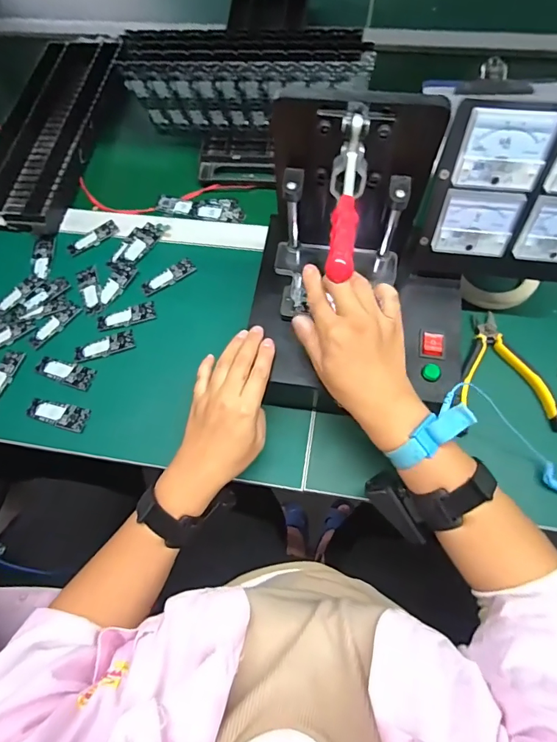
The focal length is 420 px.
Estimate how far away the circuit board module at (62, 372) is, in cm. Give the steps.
Endpoints: (39, 362), (92, 382)
Physical size ≈ 6.7 cm
Apparent size = √((92 − 39)² + (382 − 362)²) = 57 px
Depth = focal length × physical size / apparent size = 420 × 6.7 / 57 = 49.4 cm
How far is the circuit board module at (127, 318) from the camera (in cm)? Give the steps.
Endpoints: (97, 325), (155, 309)
Physical size ≈ 7.4 cm
Apparent size = √((155 − 97)² + (325 − 309)²) = 60 px
Depth = focal length × physical size / apparent size = 420 × 7.4 / 60 = 51.8 cm
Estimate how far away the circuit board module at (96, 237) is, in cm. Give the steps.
Endpoints: (70, 252), (116, 225)
Physical size ≈ 7.4 cm
Apparent size = √((116 − 70)² + (252 − 225)²) = 53 px
Depth = focal length × physical size / apparent size = 420 × 7.4 / 53 = 58.6 cm
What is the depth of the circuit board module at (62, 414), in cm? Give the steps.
Endpoints: (30, 404), (86, 422)
Physical size ≈ 6.7 cm
Apparent size = √((86 − 30)² + (422 − 404)²) = 59 px
Depth = focal length × physical size / apparent size = 420 × 6.7 / 59 = 47.7 cm
